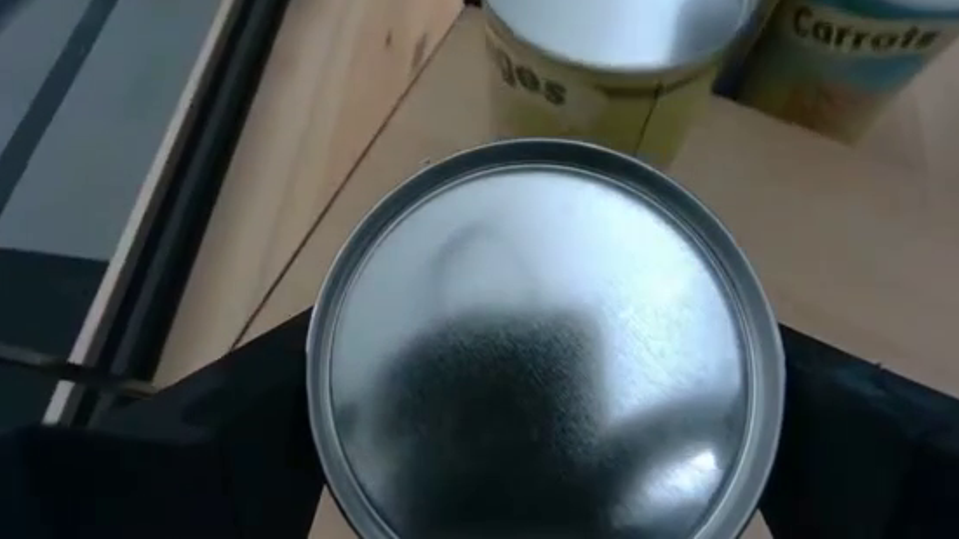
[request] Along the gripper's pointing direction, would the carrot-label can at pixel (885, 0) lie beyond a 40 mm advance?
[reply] Yes.
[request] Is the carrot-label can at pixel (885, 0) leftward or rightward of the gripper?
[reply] right
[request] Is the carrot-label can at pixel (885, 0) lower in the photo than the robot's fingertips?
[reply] No.
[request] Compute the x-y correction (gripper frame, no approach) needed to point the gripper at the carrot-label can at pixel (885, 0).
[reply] 118 mm right and 64 mm up.
